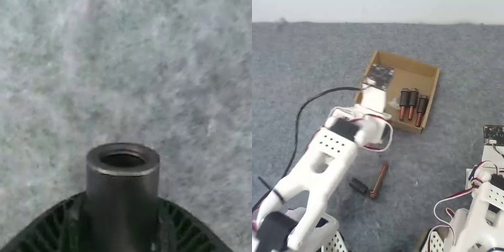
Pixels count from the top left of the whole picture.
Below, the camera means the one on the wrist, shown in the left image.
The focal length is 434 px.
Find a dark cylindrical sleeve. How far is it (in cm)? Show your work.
Pixel: (122, 191)
Opposite edges: (88, 215), (158, 216)
Span in the image = √((158 − 88)² + (216 − 215)²) = 70 px
Actual span ≈ 1.8 cm
Depth = focal length × actual span / span in the image = 434 × 1.8 / 70 = 11.2 cm
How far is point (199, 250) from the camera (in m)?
0.104
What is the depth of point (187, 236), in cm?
10.9
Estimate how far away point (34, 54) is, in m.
0.124
